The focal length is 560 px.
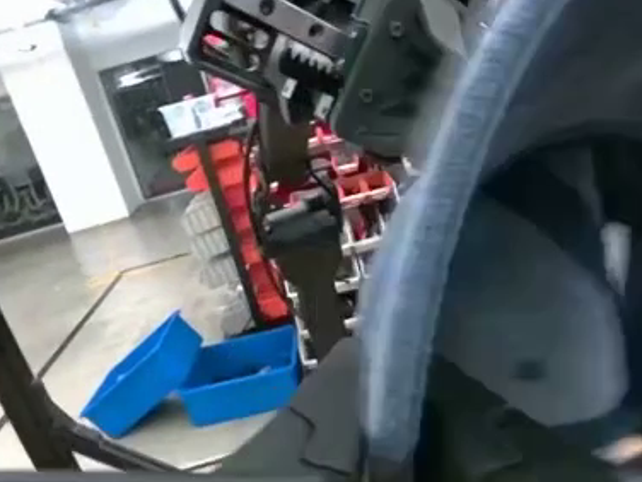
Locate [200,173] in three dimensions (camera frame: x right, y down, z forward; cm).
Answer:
(-60.8, -33.8, 281.0)

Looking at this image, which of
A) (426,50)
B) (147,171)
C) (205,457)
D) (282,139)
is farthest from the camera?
(147,171)

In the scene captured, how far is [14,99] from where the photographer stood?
5425 millimetres

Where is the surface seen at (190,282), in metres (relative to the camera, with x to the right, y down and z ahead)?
(-1.040, 0.337, 4.395)

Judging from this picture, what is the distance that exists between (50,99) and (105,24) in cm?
91.5

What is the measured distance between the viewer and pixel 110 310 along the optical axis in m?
4.278

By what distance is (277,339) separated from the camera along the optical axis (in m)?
2.717

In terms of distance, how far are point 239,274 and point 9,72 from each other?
3.981m

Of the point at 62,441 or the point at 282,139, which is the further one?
the point at 62,441

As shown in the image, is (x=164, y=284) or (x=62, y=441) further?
(x=164, y=284)

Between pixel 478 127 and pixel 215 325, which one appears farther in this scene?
pixel 215 325

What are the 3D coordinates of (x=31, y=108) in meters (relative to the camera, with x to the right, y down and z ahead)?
(-2.858, -1.302, 5.477)

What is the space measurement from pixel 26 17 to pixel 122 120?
1.194 m

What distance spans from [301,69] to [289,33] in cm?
1.5

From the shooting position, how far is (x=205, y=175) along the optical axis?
2748 millimetres

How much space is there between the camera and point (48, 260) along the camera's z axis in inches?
223.67

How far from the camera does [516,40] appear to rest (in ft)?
0.230

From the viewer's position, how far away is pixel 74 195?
575.2 cm

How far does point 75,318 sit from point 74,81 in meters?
2.539

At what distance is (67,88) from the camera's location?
549.5cm

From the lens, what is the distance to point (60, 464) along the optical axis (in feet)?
2.177

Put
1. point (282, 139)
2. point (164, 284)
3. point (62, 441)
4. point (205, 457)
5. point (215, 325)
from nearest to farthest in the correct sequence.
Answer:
point (282, 139)
point (62, 441)
point (205, 457)
point (215, 325)
point (164, 284)

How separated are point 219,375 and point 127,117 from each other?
3800 millimetres
